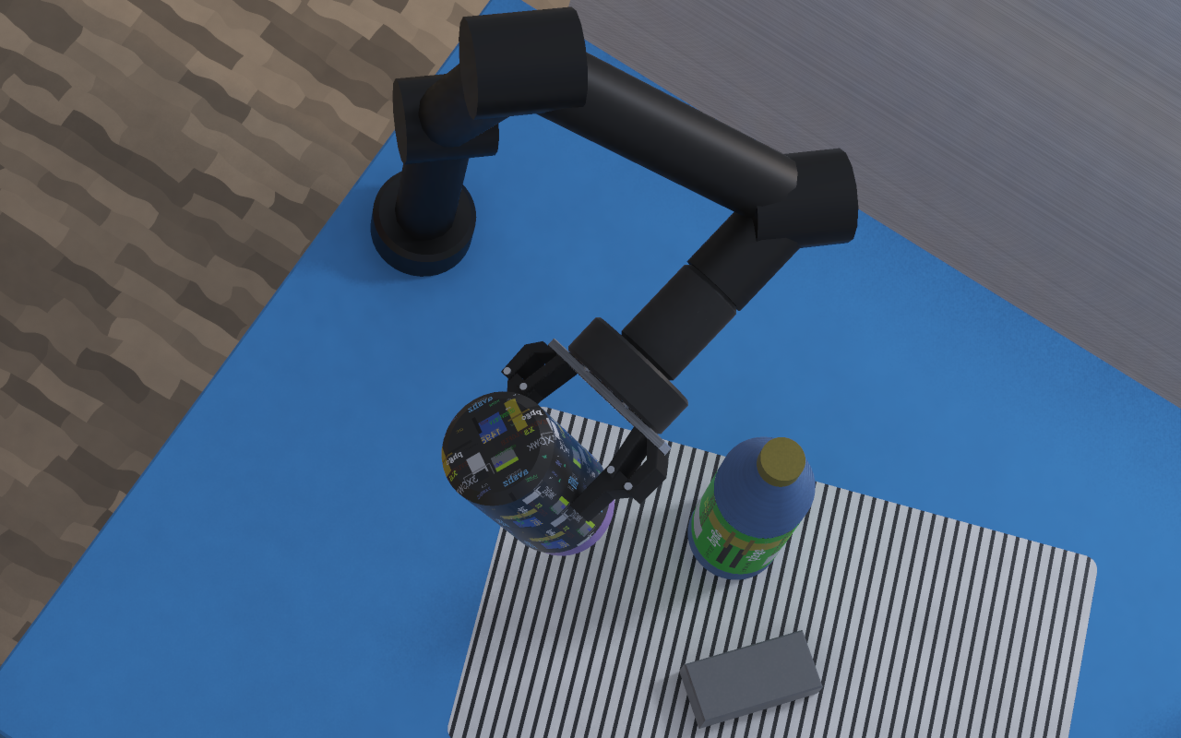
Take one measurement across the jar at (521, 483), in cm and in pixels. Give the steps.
True size ≈ 6.6 cm
Opposite edges: (493, 520), (564, 429)
Size in the image = √((564 − 493)² + (520 − 429)²) = 115 px
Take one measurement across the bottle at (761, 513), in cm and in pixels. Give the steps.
True size ≈ 6.4 cm
Opposite edges: (712, 480), (792, 533)
Size in the image = √((792 − 712)² + (533 − 480)²) = 96 px
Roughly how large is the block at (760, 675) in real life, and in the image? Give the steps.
True size ≈ 9.1 cm
Opposite edges: (689, 697), (812, 660)
Size in the image = √((812 − 689)² + (697 − 660)²) = 128 px
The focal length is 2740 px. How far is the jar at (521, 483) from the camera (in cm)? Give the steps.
Depth = focal length × true size / size in the image = 2740 × 6.6 / 115 = 157.3 cm
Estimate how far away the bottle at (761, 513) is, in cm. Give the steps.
Depth = focal length × true size / size in the image = 2740 × 6.4 / 96 = 182.7 cm
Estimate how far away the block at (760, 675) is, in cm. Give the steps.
Depth = focal length × true size / size in the image = 2740 × 9.1 / 128 = 194.8 cm
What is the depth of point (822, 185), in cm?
160.5
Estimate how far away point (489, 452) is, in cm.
156.4
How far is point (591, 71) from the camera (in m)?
1.52
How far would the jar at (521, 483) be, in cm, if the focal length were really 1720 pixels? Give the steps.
Depth = focal length × true size / size in the image = 1720 × 6.6 / 115 = 98.7 cm
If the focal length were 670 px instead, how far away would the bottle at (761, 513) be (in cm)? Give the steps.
Depth = focal length × true size / size in the image = 670 × 6.4 / 96 = 44.7 cm
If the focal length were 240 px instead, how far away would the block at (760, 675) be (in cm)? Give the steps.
Depth = focal length × true size / size in the image = 240 × 9.1 / 128 = 17.1 cm
